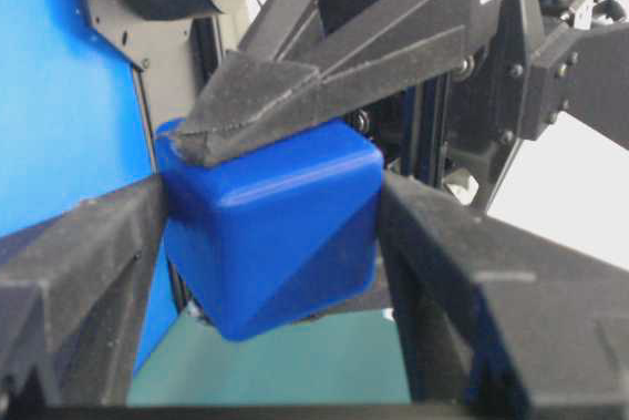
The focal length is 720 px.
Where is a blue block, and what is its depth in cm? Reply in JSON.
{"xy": [270, 237], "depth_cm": 13.8}
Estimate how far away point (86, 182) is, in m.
0.563
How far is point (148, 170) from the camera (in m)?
0.649
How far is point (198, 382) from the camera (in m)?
0.649
